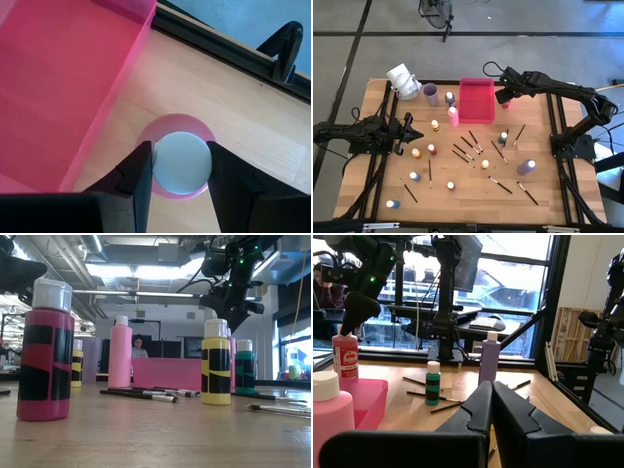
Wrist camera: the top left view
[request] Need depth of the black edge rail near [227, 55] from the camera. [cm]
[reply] 26.0 cm
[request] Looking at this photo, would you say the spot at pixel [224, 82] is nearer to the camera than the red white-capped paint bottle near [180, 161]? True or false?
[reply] false
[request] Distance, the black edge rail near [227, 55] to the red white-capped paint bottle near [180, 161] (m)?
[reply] 0.210 m
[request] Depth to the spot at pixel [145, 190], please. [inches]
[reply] 3.1 in
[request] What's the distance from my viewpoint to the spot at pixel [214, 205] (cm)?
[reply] 8.9 cm
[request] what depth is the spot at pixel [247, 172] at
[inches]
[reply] 2.8 in
